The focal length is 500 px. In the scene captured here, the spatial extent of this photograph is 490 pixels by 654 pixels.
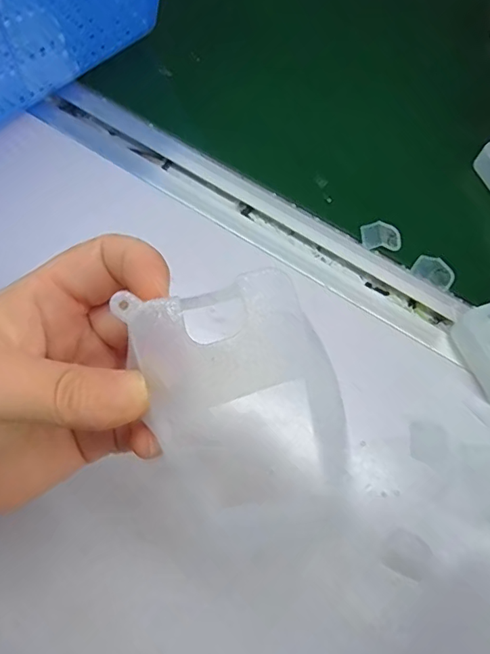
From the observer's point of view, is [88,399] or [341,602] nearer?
[88,399]

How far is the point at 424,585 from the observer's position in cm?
25.5

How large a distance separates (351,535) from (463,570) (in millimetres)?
59

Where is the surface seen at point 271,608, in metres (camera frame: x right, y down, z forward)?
(0.013, 0.145, 0.256)

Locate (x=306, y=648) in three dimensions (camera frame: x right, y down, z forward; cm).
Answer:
(3.1, 16.3, 25.2)

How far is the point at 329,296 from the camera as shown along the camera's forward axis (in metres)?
0.309

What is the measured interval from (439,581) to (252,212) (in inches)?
9.71

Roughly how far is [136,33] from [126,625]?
38.9 centimetres

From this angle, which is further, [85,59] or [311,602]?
[85,59]

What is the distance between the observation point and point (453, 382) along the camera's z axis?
0.295 metres

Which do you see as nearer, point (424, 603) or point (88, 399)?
point (88, 399)

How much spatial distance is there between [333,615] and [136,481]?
4.88 inches

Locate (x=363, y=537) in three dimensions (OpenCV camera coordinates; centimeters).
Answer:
(6.3, 11.3, 26.6)

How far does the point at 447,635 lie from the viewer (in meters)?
0.249

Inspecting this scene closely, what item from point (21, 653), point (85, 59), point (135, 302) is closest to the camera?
point (135, 302)

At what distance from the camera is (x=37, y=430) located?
18.3cm

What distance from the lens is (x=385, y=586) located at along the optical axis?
0.258 metres

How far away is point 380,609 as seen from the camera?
0.256m

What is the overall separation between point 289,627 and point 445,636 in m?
0.078

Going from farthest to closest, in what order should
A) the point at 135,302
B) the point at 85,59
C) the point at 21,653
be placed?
1. the point at 85,59
2. the point at 21,653
3. the point at 135,302

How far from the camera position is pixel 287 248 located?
33.2 cm

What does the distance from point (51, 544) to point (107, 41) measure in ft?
1.089

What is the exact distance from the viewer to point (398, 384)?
0.963ft
